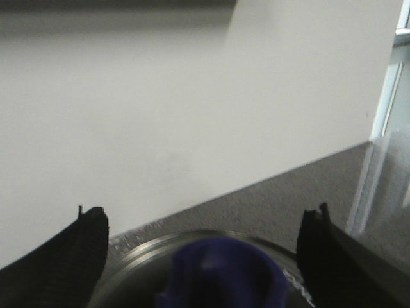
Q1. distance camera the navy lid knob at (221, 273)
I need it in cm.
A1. About 16.1 cm.

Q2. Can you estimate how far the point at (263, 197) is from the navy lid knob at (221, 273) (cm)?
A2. About 36.6 cm.

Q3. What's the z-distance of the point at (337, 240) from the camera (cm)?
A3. About 9.0 cm.

